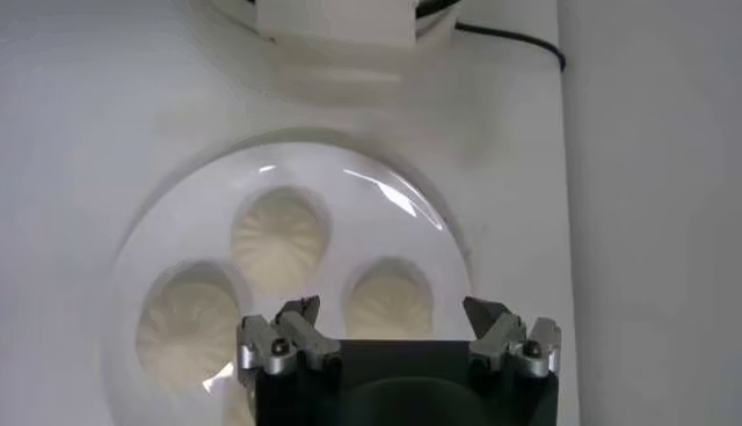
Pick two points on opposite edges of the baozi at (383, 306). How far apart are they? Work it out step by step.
Physical size ≈ 7.9 cm
Edges: (347, 306), (430, 306)
Size in pixels = 430 - 347 = 83 px
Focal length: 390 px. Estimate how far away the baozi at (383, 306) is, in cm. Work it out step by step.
Depth = focal length * physical size / size in pixels = 390 * 7.9 / 83 = 37.1 cm
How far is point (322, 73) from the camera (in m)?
0.241
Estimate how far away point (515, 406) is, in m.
0.131
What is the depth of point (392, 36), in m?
0.198
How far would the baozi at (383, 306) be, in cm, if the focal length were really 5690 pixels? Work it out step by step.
Depth = focal length * physical size / size in pixels = 5690 * 7.9 / 83 = 541.6 cm
